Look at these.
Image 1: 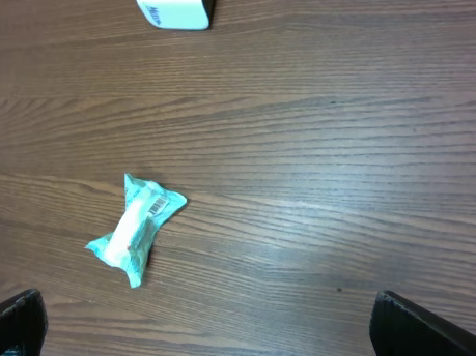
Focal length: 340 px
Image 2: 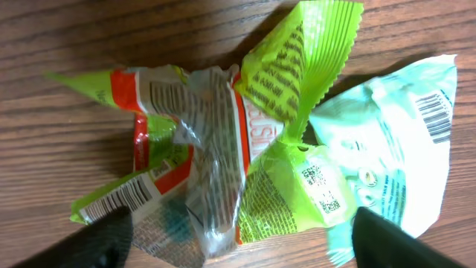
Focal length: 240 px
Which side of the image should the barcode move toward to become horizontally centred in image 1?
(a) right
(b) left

(a)

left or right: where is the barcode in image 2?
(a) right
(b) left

(a)

